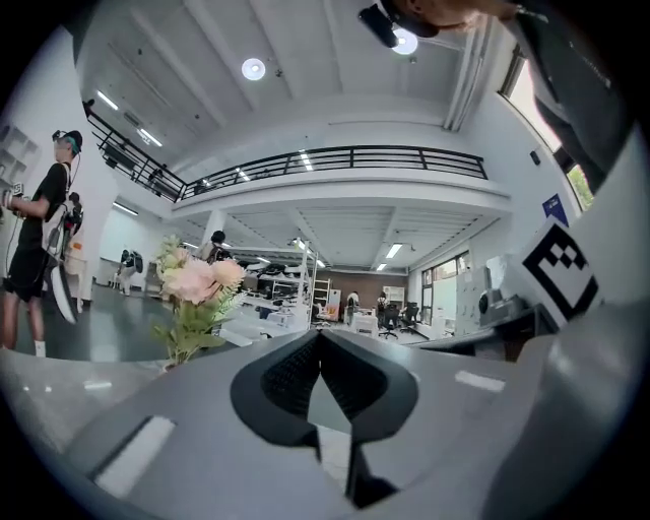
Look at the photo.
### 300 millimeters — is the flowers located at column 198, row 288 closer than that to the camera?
yep

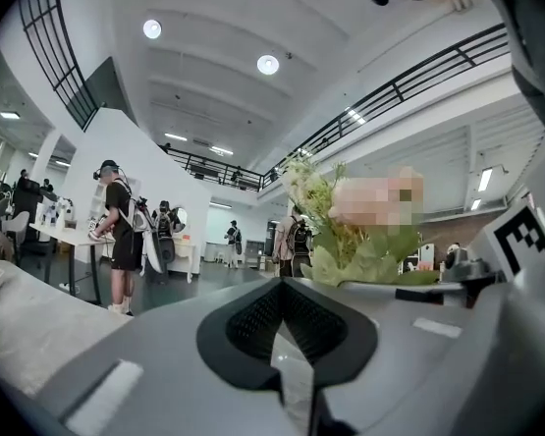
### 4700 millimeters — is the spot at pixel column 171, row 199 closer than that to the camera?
yep

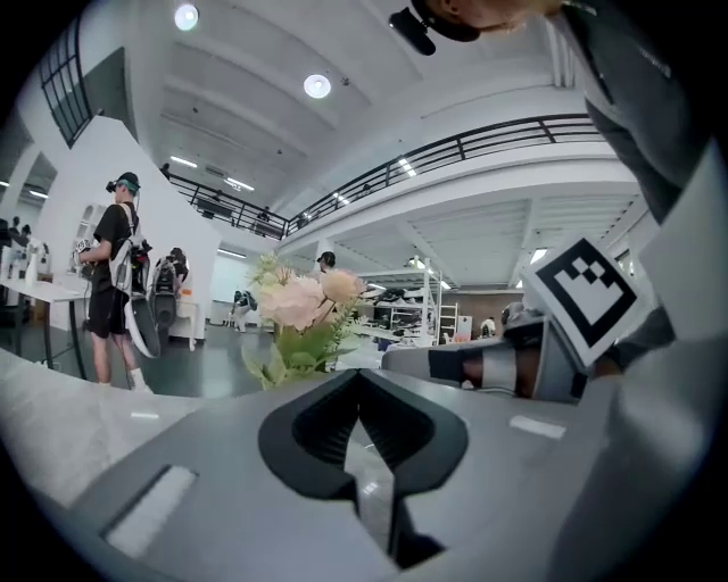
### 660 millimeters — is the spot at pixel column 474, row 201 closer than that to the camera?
nope

